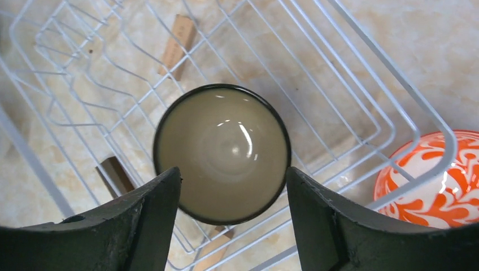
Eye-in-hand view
Distance from the fingertips to the rack @ x=290, y=48: 7.2in.
Right now, the orange-patterned bowl @ x=439, y=206 is 8.9in from the gripper tips.
